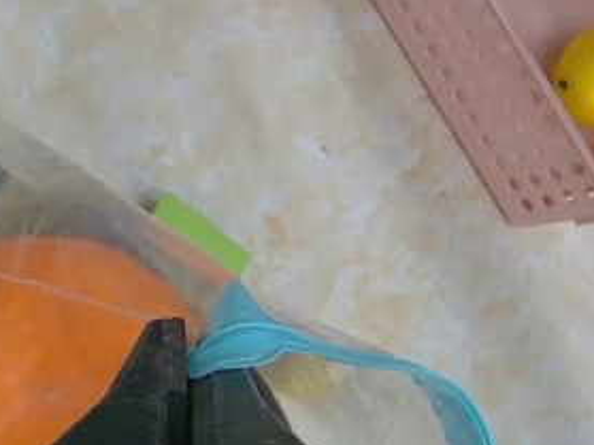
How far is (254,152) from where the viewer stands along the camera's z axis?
1.581 ft

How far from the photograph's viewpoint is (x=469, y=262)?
54.9 centimetres

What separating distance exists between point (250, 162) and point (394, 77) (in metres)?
0.11

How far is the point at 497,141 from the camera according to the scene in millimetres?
534

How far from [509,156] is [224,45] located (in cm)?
17.4

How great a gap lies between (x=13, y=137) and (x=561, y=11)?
0.38 meters

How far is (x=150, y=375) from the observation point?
0.389 feet

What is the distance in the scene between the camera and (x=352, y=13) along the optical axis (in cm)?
53.0

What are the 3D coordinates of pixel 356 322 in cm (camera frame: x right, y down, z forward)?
(3.0, 5.4, 50.0)

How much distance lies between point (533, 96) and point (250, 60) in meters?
0.15

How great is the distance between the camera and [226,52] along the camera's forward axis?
1.579ft

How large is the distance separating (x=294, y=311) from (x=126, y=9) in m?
0.18

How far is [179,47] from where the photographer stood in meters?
0.47

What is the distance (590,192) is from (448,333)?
0.11m

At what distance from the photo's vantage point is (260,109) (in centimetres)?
48.8

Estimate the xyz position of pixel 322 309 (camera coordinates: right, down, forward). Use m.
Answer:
(0.012, 0.046, 0.489)

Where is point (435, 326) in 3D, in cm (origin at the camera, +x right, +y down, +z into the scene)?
(7.6, 5.9, 52.8)

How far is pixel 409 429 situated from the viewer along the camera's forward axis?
0.51m
